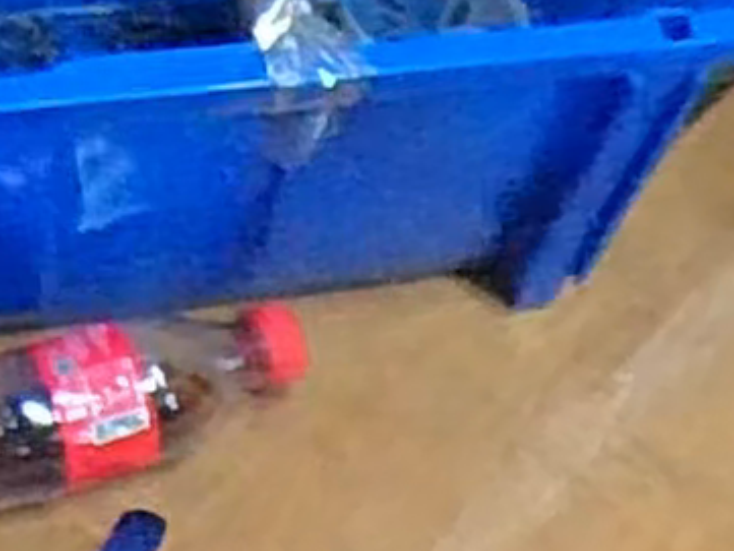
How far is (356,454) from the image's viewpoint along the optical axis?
598 mm

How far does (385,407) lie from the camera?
616 millimetres

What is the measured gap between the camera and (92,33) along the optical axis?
0.667m

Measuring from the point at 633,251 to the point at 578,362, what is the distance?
0.071 metres

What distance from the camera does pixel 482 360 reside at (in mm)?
641

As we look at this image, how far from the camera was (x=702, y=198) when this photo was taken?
72.0 centimetres

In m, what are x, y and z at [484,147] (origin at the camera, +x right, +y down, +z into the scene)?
(0.042, -0.047, 0.571)

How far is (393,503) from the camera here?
1.924 ft

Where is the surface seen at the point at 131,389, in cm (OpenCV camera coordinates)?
(-8.3, 4.0, 54.4)

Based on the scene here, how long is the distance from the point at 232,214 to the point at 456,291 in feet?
0.420

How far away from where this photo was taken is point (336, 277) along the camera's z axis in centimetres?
60.2

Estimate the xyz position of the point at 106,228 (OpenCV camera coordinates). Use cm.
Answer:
(-9.2, -1.6, 54.5)

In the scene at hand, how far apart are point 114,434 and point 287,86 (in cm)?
14.5

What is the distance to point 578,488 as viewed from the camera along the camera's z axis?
0.597 metres

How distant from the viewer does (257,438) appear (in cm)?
59.4

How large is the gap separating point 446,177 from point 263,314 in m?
0.085

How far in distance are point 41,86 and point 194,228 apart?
0.116 m

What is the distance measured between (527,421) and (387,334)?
6.5cm
